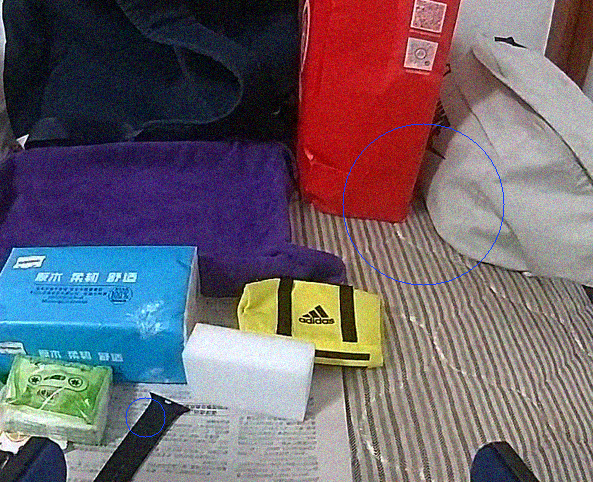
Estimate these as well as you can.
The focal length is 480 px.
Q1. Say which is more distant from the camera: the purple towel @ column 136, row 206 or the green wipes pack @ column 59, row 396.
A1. purple towel

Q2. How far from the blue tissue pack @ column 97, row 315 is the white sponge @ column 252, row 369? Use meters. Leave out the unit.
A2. 0.11

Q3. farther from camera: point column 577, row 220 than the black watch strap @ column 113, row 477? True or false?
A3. true

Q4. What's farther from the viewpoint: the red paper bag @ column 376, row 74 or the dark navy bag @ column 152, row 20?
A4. dark navy bag

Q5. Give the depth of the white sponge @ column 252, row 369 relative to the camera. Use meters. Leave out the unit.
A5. 0.29

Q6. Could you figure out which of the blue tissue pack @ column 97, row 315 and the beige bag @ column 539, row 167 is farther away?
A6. beige bag

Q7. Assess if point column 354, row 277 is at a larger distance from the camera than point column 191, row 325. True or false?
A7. true

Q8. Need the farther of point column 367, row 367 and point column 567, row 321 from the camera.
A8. point column 567, row 321

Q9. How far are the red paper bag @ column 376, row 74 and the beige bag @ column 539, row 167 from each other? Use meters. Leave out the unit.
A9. 0.16

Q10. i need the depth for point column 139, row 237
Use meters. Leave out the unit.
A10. 0.44

